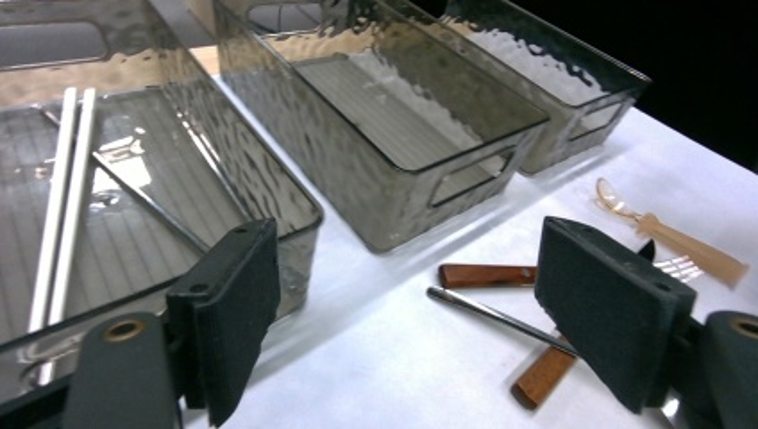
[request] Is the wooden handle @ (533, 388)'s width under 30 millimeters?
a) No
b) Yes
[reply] b
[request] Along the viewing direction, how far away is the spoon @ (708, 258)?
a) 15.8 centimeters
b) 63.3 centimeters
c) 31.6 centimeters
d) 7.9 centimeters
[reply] c
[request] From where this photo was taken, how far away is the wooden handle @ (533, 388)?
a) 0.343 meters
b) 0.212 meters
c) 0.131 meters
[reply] b
